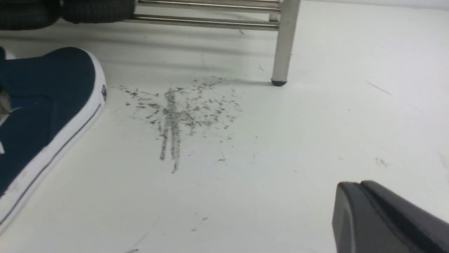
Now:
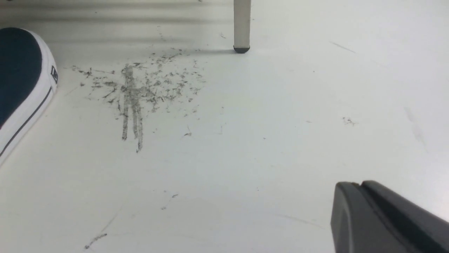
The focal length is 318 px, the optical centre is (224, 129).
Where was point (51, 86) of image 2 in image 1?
[100, 103]
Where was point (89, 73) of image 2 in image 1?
[135, 93]
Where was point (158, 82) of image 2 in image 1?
[197, 107]
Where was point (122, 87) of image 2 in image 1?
[164, 109]
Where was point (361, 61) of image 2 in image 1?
[399, 103]
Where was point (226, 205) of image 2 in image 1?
[253, 234]
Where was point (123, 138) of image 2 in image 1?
[161, 158]
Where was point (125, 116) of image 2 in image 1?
[165, 137]
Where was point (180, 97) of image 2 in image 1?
[216, 123]
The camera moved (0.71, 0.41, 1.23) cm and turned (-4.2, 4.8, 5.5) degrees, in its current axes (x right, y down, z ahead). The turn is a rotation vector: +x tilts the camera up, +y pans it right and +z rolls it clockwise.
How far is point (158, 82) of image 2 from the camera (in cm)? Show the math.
In image 1: (197, 107)
Lens distortion: small
With the camera's turn undone = (197, 107) rotated by (4.2, -4.8, -5.5) degrees = (166, 87)
Shift in x = 166 − 158 = 8 px, too small to triangulate
Estimated depth ≈ 35.8 cm
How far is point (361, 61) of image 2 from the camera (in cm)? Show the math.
In image 1: (399, 103)
Lens distortion: small
With the camera's turn undone = (399, 103) rotated by (4.2, -4.8, -5.5) degrees = (363, 66)
Shift in y = 66 − 61 = 5 px, too small to triangulate
Estimated depth ≈ 39.3 cm
